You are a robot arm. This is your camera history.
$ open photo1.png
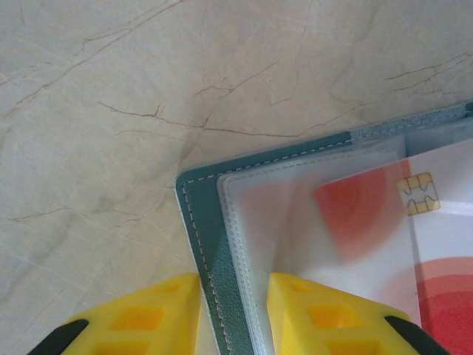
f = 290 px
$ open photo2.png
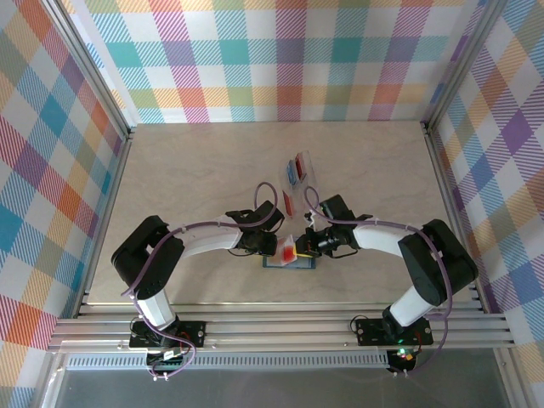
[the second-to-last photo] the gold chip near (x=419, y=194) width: 1.0 cm
